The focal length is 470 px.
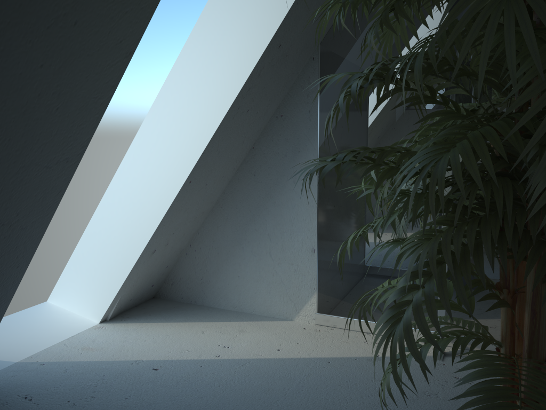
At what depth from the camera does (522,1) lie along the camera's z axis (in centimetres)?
52

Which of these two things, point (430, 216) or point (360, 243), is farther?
point (360, 243)

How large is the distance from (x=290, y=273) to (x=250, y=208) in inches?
15.6

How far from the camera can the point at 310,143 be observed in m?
2.28

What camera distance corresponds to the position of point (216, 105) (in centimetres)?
197

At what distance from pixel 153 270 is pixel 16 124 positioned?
4.78 ft

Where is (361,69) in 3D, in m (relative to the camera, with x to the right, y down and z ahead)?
(0.40, -0.61, 2.14)

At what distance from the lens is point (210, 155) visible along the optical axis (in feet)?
6.91

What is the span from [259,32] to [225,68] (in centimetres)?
20

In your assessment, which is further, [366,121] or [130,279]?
[130,279]

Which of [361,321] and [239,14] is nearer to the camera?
[239,14]

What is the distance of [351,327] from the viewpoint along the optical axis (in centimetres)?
231

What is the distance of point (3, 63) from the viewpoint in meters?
1.01

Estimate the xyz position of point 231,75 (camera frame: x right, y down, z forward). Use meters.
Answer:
(-0.17, -0.53, 1.92)

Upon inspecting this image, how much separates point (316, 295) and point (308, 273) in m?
0.12

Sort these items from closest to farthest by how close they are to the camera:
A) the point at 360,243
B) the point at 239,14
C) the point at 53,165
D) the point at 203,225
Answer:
the point at 53,165
the point at 239,14
the point at 360,243
the point at 203,225

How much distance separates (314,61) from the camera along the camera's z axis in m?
2.22

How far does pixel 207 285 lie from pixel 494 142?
2.17 metres

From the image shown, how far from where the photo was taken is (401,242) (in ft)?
3.14

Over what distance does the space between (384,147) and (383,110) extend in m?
1.26

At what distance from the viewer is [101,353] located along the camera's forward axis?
208cm

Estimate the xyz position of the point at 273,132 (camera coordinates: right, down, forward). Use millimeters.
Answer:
(4, -360, 2354)

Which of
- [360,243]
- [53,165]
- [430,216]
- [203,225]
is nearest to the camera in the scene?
[53,165]
